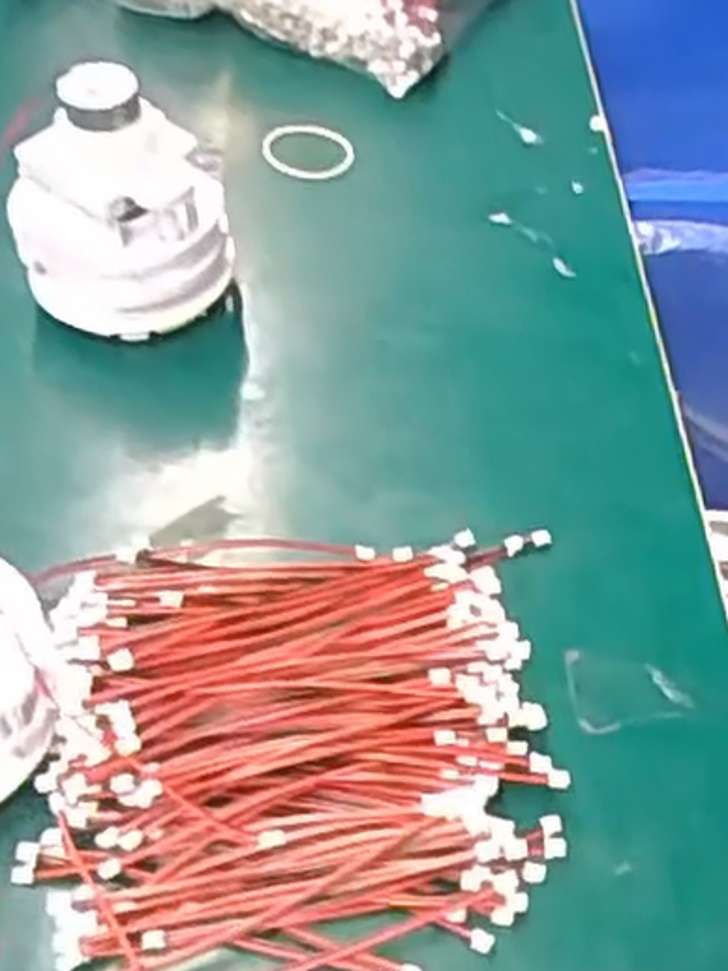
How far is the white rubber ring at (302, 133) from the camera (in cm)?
54.2
